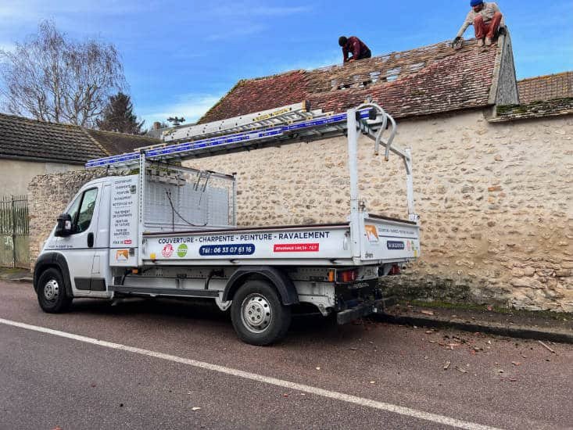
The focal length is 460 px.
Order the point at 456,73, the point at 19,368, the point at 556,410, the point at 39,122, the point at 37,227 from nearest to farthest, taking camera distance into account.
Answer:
the point at 556,410, the point at 19,368, the point at 456,73, the point at 37,227, the point at 39,122

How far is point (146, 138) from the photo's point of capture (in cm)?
2628

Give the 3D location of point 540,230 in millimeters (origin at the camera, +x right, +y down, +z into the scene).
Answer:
(4318, 259, 7754)

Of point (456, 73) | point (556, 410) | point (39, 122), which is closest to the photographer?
point (556, 410)

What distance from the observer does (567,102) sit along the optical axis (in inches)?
298

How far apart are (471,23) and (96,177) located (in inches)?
422

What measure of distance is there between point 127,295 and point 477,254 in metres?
6.23

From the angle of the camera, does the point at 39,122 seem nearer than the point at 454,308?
No

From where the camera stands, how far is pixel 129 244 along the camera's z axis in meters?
7.02

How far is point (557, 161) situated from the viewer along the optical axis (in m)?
7.59

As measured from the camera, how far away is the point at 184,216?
314 inches

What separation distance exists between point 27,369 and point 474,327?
585 cm

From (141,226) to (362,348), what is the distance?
3.69 m

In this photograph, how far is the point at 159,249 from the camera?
6.64 m

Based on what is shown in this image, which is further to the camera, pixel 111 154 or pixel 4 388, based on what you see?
pixel 111 154

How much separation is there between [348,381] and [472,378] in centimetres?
129

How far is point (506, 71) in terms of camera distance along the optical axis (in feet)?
33.6

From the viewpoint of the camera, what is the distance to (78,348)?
568cm

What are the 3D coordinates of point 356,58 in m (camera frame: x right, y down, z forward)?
(2.13, -4.74, 13.80)

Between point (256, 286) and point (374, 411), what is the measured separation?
237 centimetres

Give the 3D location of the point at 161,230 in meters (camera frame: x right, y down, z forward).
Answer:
(-2.03, 0.25, 7.41)

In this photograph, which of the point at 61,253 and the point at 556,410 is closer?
the point at 556,410

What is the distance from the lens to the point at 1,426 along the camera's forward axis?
352cm
